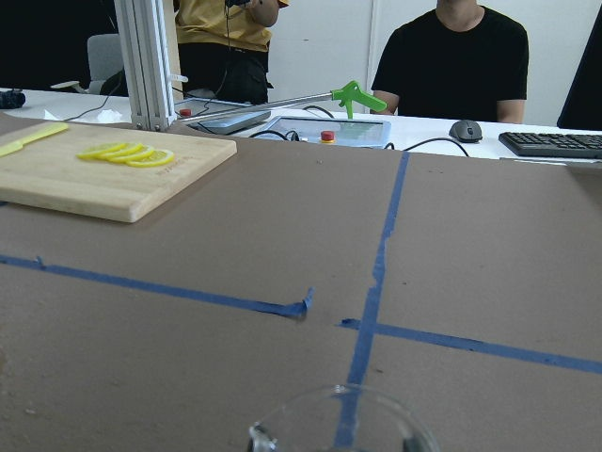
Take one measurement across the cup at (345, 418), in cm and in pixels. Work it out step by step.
Real size ≈ 8.0 cm
Opposite edges: (262, 418), (417, 418)
Size in pixels = 417 - 262 = 155 px
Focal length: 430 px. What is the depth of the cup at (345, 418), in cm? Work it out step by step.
Distance from the camera = focal length * real size / size in pixels = 430 * 8.0 / 155 = 22.2 cm
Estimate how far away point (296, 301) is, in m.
0.315
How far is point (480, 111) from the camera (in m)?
1.429
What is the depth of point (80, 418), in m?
0.224
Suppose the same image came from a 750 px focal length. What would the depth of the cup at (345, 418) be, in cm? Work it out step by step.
Distance from the camera = focal length * real size / size in pixels = 750 * 8.0 / 155 = 38.7 cm
